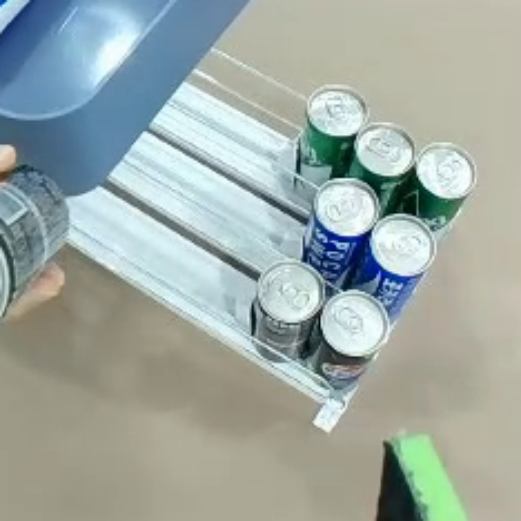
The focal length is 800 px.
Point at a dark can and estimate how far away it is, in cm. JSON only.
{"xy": [288, 301], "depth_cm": 60.0}
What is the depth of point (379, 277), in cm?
60.6
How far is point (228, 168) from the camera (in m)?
0.790
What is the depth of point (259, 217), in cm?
76.3
